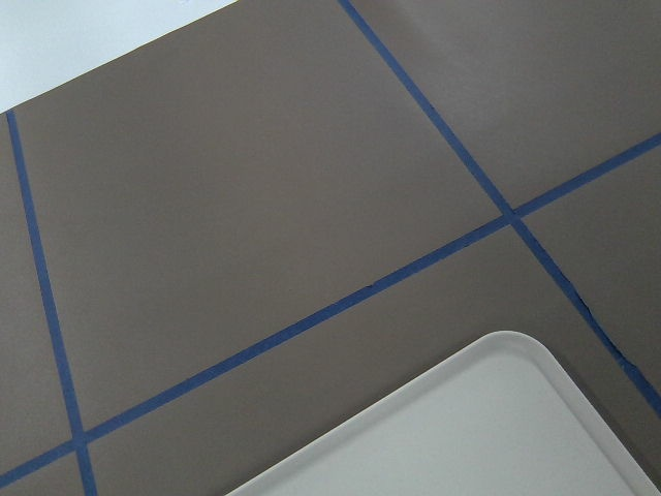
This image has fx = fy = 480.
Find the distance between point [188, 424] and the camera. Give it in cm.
That's 37.8 centimetres.

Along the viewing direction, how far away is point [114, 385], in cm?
I'd estimate 40.0 centimetres.

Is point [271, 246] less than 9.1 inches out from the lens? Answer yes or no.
no

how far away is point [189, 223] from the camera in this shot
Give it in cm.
45.4 centimetres from the camera.

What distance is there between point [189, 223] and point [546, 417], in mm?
I'd say 340 millimetres.

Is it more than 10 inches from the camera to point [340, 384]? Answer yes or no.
yes

